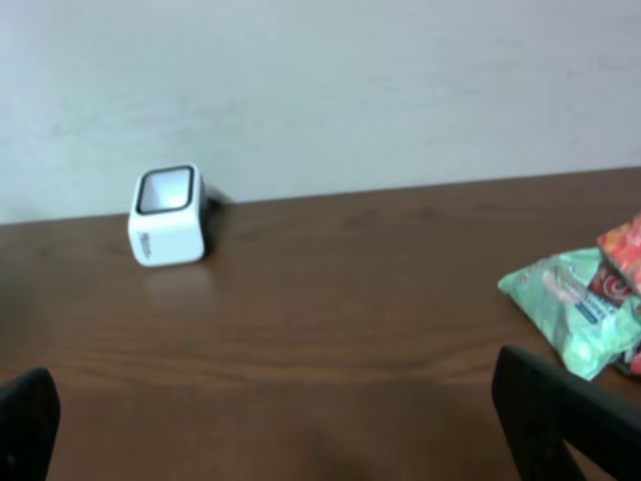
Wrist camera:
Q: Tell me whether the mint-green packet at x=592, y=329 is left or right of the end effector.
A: The mint-green packet at x=592, y=329 is positioned to the gripper's right.
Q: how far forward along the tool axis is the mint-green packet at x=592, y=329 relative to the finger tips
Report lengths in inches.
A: In the pointing direction, the distance still to close between the jaws and the mint-green packet at x=592, y=329 is 7.0 inches.
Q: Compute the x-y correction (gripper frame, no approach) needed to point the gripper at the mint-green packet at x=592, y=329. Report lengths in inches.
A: To center the mint-green packet at x=592, y=329 on the tool axis, the gripper moves 9.0 inches to the right and 4.4 inches down.
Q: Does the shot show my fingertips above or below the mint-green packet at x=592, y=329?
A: In the shot, the fingertips are below the mint-green packet at x=592, y=329.
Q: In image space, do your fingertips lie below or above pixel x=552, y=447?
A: In the picture, the fingertips are above pixel x=552, y=447.
